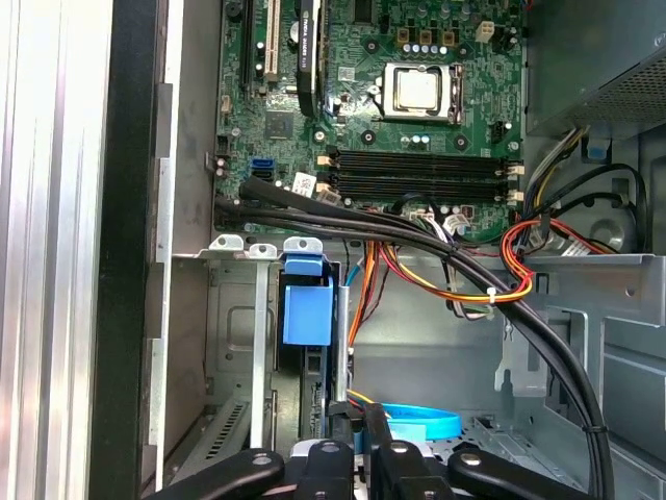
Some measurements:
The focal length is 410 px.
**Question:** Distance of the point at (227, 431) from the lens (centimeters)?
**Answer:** 26.4 centimeters

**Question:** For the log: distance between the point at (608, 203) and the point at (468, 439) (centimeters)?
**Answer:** 22.8 centimeters

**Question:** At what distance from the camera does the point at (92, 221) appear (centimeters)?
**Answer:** 33.5 centimeters

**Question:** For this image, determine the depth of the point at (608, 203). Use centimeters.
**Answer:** 34.7 centimeters

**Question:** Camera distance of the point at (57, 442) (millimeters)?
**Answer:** 331 millimeters

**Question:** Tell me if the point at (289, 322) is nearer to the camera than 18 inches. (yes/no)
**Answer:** yes

